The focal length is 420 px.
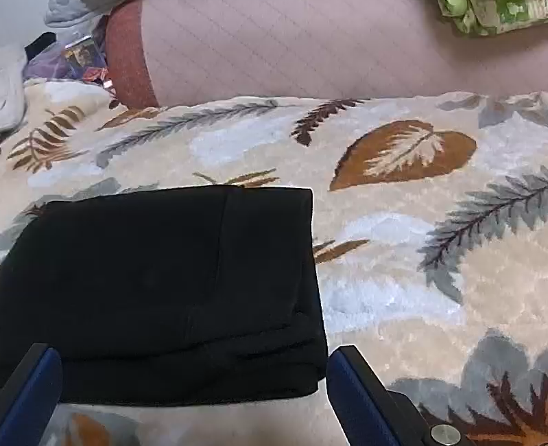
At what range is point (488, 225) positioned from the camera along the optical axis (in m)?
0.300

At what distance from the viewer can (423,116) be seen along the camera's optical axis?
0.455m

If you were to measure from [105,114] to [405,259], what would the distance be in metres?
0.513

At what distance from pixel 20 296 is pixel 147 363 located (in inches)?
3.92

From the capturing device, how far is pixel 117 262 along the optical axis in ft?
0.801

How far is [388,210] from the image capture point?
329 millimetres

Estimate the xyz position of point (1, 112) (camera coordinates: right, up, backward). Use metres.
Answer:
(-0.459, 0.198, -0.601)

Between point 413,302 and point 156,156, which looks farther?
point 156,156

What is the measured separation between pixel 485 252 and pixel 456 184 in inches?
3.37

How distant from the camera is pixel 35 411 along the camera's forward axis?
0.267 feet

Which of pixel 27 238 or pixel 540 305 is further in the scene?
pixel 27 238

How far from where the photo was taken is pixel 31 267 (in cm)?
24.0

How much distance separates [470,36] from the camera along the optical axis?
474 mm

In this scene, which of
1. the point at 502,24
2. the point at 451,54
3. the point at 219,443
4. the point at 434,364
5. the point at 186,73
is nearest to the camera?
the point at 219,443

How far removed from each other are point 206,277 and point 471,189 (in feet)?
0.793

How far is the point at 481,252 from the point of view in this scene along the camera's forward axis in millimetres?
280

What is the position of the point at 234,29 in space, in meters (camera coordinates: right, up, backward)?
(-0.045, 0.269, -0.546)

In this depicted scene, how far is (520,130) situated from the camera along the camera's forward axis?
402 millimetres

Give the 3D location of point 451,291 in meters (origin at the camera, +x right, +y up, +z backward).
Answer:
(0.117, -0.042, -0.256)

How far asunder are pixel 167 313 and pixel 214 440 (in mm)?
72

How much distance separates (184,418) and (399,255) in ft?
0.579

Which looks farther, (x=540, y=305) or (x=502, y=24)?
(x=502, y=24)

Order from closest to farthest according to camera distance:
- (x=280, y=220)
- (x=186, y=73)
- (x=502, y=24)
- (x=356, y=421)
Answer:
(x=356, y=421) → (x=280, y=220) → (x=502, y=24) → (x=186, y=73)
